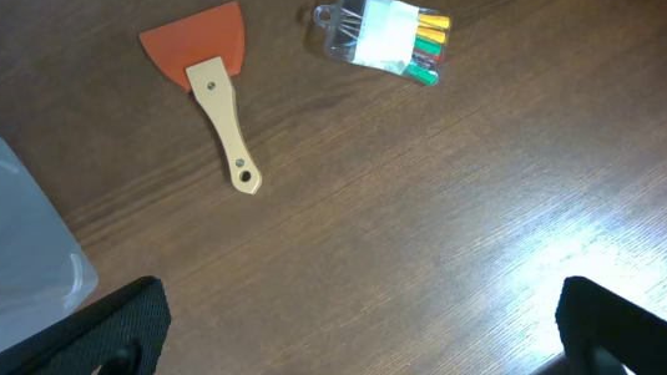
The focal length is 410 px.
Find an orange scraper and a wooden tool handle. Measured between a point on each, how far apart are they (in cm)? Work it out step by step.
Orange scraper: at (195, 46), depth ≈ 38.5 cm
Wooden tool handle: at (212, 87), depth ≈ 37.2 cm
Offset in the image plane ≈ 4.7 cm
Depth offset = 38.5 - 37.2 = 1.3 cm
Straight-line distance = √(offset in the image plane² + depth offset²) = √(4.7² + 1.3²) = 4.9 cm
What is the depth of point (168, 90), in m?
0.385
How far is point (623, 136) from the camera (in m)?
0.400
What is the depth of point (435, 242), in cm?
37.8
